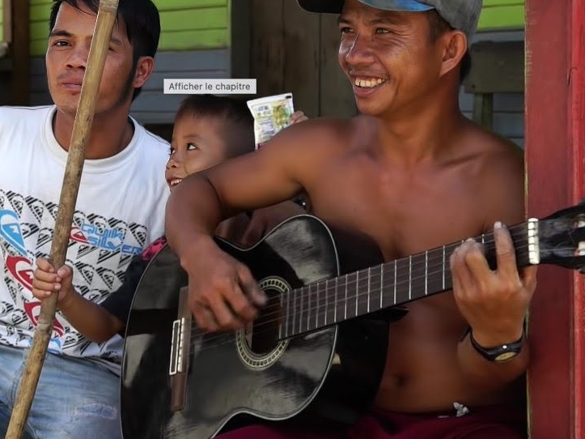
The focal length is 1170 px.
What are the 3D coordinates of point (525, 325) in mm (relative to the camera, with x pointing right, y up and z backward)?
(426, -193, -2174)

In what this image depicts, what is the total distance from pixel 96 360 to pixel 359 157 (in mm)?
923

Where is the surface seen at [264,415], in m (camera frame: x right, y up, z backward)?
(-0.06, -0.39, -2.35)

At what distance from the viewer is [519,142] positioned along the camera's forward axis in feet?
17.7

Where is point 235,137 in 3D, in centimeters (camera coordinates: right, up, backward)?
(-15, 22, -314)

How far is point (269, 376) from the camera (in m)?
2.41

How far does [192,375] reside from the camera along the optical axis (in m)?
2.61

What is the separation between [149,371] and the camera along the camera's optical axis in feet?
8.96

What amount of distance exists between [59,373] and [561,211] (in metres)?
1.47

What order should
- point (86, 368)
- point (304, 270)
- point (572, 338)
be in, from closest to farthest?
point (572, 338) → point (304, 270) → point (86, 368)

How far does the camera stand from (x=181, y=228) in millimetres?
2607

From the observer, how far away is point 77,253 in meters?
2.95

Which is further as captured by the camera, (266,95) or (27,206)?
(266,95)

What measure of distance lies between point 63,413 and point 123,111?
0.80 metres

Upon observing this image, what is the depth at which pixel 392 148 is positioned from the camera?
2457mm

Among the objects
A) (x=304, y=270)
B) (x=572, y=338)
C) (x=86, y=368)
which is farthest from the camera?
(x=86, y=368)

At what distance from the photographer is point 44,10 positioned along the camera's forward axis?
8480 mm

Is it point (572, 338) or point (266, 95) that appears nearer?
point (572, 338)

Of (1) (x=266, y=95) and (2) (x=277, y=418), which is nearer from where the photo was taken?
(2) (x=277, y=418)

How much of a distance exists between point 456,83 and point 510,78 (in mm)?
2702

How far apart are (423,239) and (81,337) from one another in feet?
3.36

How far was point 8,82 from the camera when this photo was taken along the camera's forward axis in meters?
8.67

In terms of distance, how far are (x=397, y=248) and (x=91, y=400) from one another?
89 centimetres
